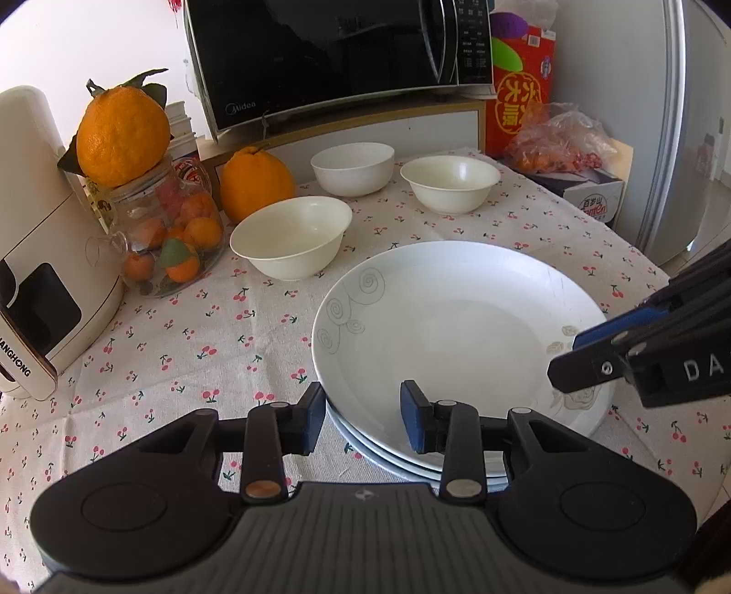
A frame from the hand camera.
What distance separates the counter seen at <183, 347> from the camera?
A: 20.1 in
B: 10.3 in
C: 5.2 in
Answer: B
Which one's further back, the top plate seen at <457, 329> or point <269, 441>?
A: the top plate seen at <457, 329>
B: point <269, 441>
Answer: A
Judge whether point <341, 526> lies more than 1.5 in away from the camera.
A: No
B: Yes
Answer: B
From this vantage point, how far off is point <362, 21>?
A: 7.8 in
B: 13.8 in
Answer: B
